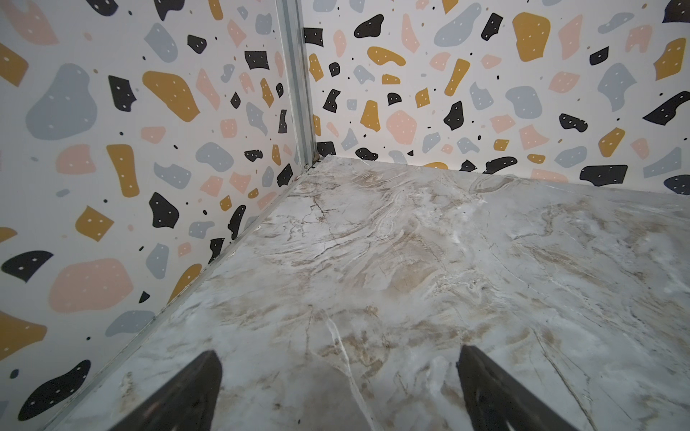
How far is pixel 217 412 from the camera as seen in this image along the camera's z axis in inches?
7.17

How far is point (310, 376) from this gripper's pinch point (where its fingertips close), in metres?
0.123

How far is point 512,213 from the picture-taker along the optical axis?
1.114ft

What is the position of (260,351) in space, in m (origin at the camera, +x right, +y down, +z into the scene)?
(-0.071, 0.103, 0.215)

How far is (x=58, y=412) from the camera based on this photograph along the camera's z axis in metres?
0.226

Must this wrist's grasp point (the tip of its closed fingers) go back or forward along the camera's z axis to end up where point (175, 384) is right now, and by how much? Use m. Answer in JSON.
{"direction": "back", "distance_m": 0.018}

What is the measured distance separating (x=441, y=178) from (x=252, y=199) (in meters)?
0.335

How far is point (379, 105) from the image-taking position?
462 mm

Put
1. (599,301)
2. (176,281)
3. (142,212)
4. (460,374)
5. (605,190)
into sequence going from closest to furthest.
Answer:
(460,374) < (599,301) < (142,212) < (176,281) < (605,190)

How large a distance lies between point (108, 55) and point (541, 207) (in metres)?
0.528

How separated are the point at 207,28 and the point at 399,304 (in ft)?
1.268

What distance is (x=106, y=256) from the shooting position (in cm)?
24.9

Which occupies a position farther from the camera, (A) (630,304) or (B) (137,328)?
(B) (137,328)

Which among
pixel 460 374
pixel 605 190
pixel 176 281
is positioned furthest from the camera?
pixel 605 190

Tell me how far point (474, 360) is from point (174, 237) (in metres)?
0.347

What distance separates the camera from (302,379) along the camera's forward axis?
0.641 feet

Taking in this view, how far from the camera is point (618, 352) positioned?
0.196m

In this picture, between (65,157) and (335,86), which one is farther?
(335,86)

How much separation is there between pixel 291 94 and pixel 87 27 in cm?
30.6

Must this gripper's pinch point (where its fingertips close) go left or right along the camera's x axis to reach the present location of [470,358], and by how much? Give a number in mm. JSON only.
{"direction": "right", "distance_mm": 46}

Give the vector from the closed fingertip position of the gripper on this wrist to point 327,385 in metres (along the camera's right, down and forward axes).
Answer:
(-0.010, 0.065, 0.097)

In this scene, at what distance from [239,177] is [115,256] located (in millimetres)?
189

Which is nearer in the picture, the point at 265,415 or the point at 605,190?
the point at 265,415

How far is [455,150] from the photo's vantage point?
0.458m

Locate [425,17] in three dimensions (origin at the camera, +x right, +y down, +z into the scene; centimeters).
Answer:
(12.8, -29.8, 37.4)

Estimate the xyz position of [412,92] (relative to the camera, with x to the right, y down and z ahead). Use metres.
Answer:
(0.125, -0.220, 0.431)

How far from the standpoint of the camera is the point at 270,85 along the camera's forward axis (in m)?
0.427
